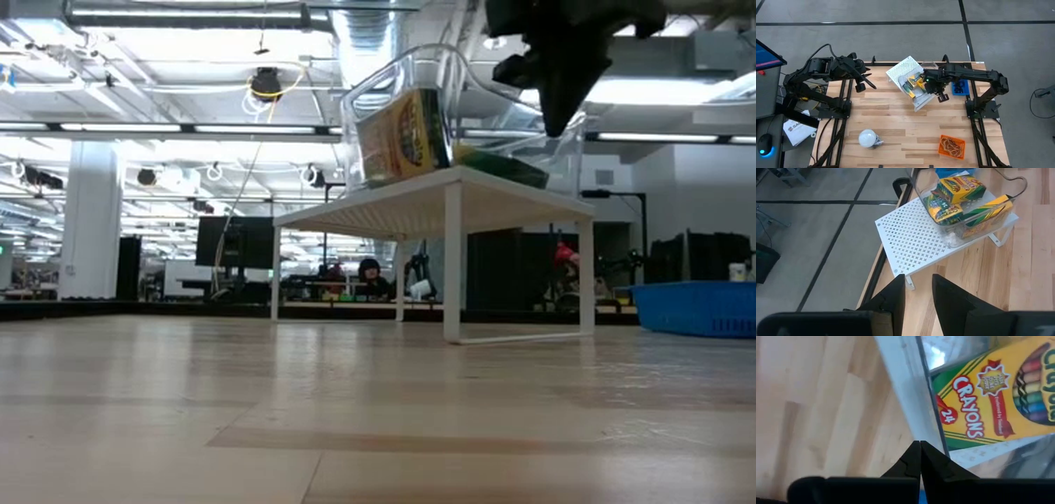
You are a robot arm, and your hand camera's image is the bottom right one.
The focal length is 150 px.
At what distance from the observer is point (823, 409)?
0.285 metres

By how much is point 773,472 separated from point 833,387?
21.5 centimetres

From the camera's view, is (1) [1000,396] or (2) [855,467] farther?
(2) [855,467]

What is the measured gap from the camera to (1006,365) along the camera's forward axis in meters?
0.161

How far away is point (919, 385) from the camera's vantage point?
0.157 m

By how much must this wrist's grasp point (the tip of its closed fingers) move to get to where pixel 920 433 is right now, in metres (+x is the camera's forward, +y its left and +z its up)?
(0.063, -0.006, 0.004)

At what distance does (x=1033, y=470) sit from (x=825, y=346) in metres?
0.537

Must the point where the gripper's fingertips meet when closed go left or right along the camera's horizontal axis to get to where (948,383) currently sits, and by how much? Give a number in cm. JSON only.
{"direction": "right", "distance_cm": 3.5}

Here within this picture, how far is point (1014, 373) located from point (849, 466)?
1.051ft

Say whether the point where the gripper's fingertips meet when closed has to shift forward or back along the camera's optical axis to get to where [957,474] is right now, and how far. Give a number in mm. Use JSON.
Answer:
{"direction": "back", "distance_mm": 48}

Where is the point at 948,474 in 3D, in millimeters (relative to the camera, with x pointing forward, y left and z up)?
(60, -17, -21)

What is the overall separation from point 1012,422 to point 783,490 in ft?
1.416

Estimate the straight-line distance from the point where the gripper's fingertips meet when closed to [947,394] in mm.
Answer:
82

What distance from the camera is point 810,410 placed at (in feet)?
0.927

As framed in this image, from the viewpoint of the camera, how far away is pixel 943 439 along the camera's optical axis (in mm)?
177

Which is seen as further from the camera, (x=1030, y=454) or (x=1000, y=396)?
(x=1030, y=454)

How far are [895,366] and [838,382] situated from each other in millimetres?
170

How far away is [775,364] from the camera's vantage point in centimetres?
25.6

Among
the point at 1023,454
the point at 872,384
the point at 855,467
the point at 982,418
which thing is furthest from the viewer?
the point at 1023,454

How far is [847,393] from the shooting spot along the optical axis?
0.928 ft

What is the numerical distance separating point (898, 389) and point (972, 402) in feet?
0.279

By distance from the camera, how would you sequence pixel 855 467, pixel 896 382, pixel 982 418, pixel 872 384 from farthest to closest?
pixel 855 467, pixel 872 384, pixel 982 418, pixel 896 382

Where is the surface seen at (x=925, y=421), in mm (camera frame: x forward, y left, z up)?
(168, -22, 0)

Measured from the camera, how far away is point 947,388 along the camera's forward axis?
16.4cm

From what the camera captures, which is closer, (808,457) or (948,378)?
(948,378)

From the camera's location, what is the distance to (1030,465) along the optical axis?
375 mm

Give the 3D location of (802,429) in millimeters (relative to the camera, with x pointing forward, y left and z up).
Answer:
(290, 198, -16)
